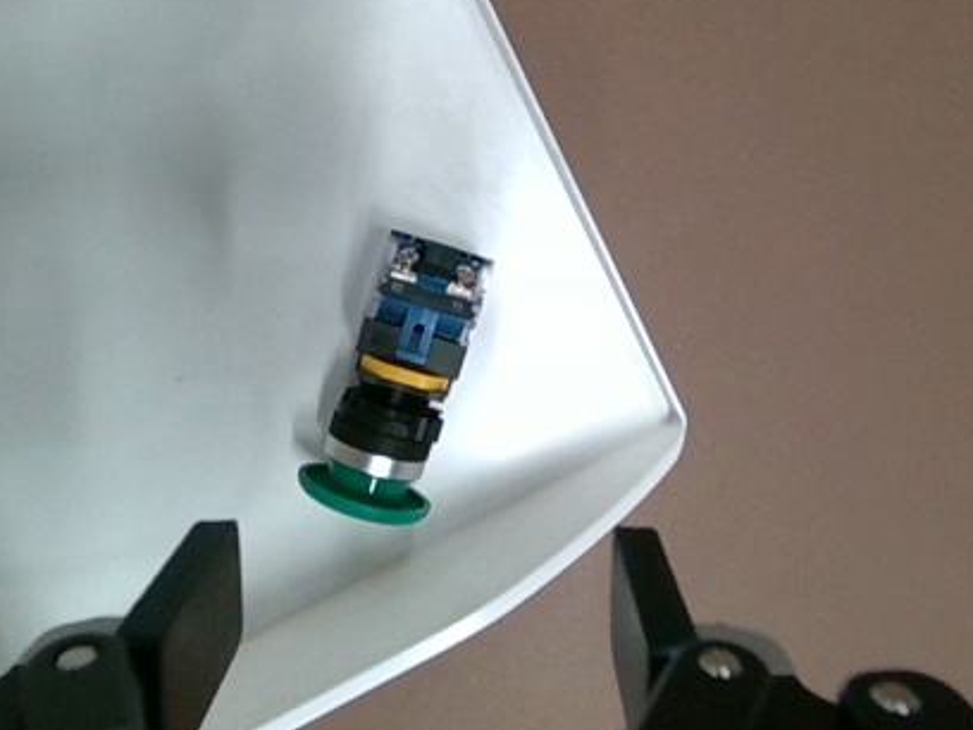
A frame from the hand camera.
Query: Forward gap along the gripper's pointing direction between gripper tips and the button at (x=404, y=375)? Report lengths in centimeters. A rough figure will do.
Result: About 11 cm, forward only.
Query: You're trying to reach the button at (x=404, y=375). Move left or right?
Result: Left, I think.
